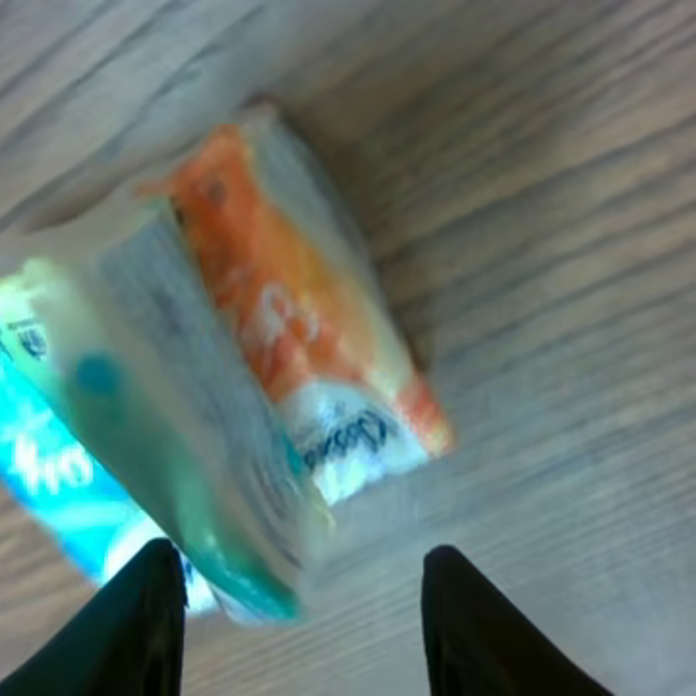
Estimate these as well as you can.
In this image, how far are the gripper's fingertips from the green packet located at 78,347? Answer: 5 cm from the fingertips.
